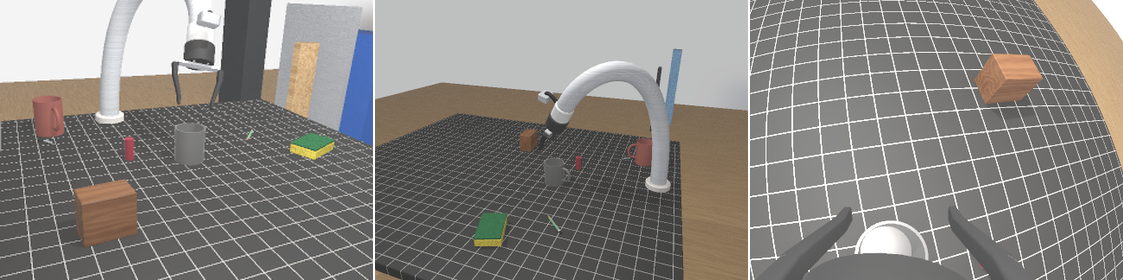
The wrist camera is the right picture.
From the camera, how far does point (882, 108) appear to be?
360mm

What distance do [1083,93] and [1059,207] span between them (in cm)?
34.6

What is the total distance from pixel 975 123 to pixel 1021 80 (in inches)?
4.25

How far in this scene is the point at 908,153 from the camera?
343mm

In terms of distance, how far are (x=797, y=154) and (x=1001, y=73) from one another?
33.4 cm

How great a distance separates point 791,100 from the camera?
32.2 centimetres

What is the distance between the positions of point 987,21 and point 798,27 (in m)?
0.439

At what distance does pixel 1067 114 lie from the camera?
48.8cm

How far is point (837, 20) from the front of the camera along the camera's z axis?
1.354 feet

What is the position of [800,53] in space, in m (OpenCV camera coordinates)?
(-0.245, -0.166, 0.361)

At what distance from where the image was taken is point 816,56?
366mm

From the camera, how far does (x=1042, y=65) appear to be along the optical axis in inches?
20.90

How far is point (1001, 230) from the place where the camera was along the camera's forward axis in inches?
13.22

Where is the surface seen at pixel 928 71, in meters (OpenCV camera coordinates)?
(-0.014, -0.125, 0.415)

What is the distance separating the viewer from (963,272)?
295 millimetres

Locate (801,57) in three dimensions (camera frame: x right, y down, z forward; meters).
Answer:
(-0.240, -0.155, 0.358)
